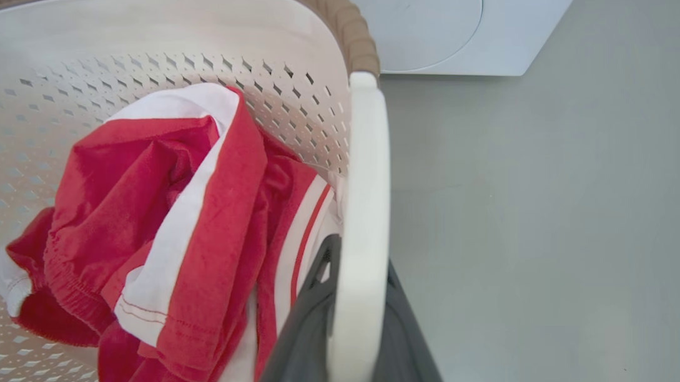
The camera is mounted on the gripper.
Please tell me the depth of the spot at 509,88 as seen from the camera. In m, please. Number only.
0.253

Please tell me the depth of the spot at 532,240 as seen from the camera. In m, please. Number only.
0.222

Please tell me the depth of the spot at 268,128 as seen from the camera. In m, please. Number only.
0.208

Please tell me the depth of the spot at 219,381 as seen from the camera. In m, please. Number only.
0.172

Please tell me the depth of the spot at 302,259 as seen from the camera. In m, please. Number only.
0.188

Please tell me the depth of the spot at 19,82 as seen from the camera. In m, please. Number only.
0.187

